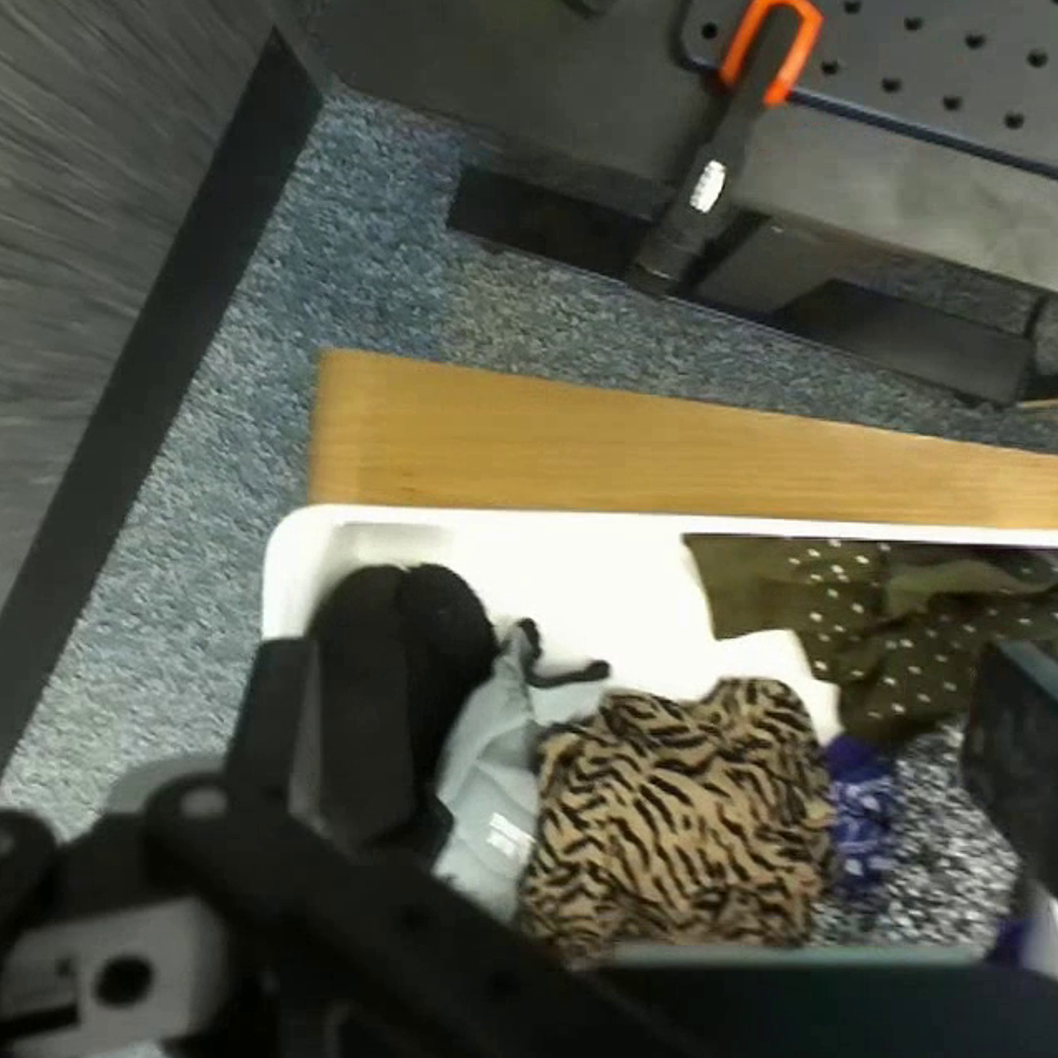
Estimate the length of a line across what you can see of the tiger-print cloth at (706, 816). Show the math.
True size ≈ 15.7 cm
Endpoints: (537, 830), (830, 806)
Size in pixels = √((830 − 537)² + (830 − 806)²) = 294 px
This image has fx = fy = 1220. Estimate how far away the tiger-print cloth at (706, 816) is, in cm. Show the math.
Depth = focal length × true size / size in pixels = 1220 × 15.7 / 294 = 65.1 cm
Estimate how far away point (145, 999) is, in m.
0.114
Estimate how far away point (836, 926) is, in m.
0.623
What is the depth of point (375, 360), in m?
0.702
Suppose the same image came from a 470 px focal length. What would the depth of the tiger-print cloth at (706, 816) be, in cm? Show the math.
Depth = focal length × true size / size in pixels = 470 × 15.7 / 294 = 25.1 cm
